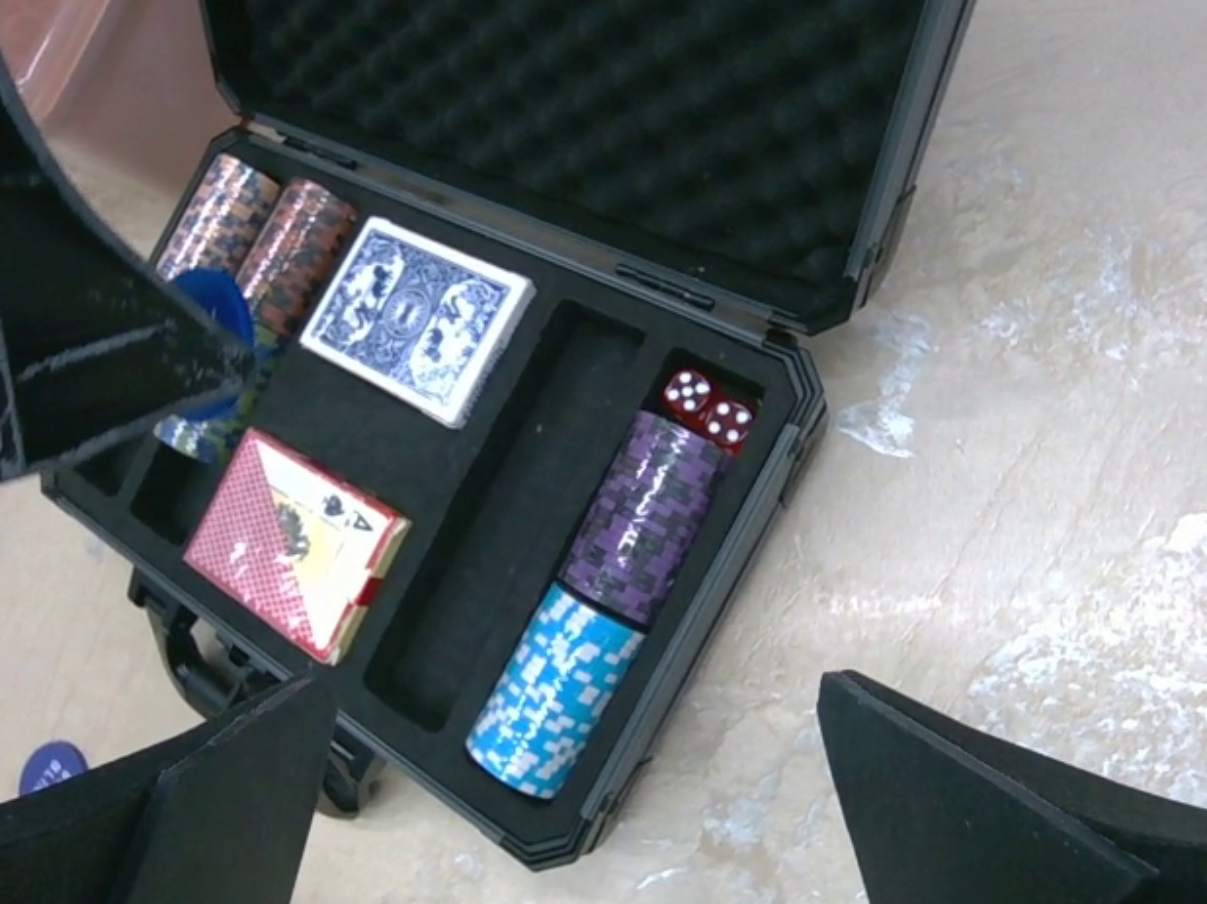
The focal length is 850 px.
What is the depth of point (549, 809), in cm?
30.2
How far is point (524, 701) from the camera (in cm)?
29.5
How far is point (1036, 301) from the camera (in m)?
0.327
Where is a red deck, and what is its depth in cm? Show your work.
Position in the image: (291, 537)
Opposite edges: (254, 612), (333, 477)
Apparent span = sqrt((333 - 254)^2 + (612 - 477)^2) = 156 px
Actual span: about 6.5 cm
Distance = focal length * actual span / apparent span = 850 * 6.5 / 156 = 35.4 cm
